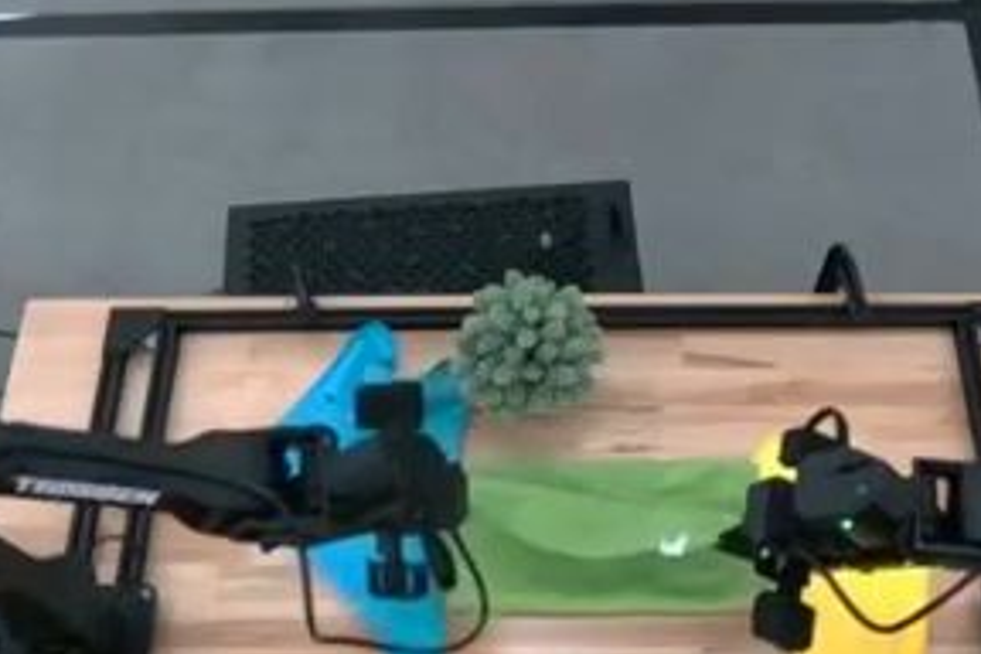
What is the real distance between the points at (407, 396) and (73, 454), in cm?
27.6
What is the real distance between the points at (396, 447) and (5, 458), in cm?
25.4
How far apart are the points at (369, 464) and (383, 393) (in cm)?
14.6
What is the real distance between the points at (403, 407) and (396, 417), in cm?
1.1
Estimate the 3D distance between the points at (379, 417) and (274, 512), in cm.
17.3
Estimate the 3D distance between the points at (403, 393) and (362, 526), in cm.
11.9
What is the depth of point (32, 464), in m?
0.691
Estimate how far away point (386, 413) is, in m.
0.908
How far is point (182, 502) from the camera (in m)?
0.748
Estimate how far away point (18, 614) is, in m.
0.876
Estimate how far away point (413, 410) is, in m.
0.903
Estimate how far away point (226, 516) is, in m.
0.756
